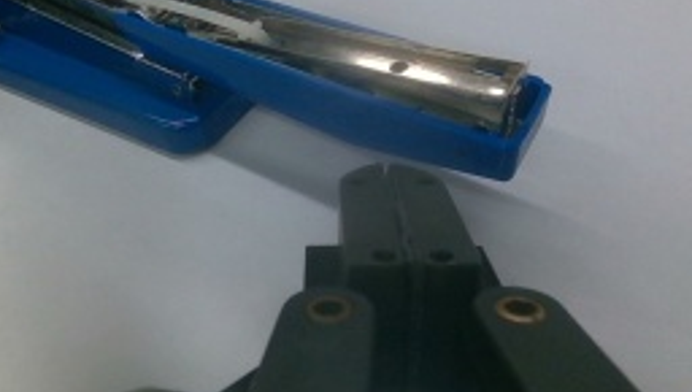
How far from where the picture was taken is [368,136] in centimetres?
13.8

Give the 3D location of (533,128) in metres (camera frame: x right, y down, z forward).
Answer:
(0.040, -0.015, 0.127)

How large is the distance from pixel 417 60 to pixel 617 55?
97 millimetres

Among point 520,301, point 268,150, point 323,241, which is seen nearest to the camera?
point 520,301

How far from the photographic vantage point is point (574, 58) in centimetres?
19.2

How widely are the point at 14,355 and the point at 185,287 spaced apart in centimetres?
3.9

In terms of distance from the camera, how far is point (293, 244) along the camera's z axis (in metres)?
0.147

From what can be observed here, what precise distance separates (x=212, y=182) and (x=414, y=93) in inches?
2.53

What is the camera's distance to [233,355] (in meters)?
0.129

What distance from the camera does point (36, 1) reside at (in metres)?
0.179

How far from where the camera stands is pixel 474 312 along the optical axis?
0.066 metres

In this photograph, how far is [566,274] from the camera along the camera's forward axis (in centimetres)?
13.9

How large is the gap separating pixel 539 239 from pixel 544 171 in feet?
0.077

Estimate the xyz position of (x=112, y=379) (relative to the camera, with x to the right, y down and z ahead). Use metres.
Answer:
(-0.050, 0.039, 0.126)

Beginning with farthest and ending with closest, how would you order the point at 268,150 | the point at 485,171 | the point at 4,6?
1. the point at 4,6
2. the point at 268,150
3. the point at 485,171

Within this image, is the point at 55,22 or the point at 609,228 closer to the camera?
the point at 609,228

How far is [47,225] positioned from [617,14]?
19.7 cm

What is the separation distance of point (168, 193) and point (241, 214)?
2.2cm

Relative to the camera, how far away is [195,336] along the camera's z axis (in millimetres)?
132

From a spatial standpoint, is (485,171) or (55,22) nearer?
(485,171)

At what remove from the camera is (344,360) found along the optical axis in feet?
0.188

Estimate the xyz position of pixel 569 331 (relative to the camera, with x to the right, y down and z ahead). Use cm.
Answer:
(2.3, 1.4, 6.2)

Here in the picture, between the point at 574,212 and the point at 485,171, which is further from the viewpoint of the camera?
the point at 574,212
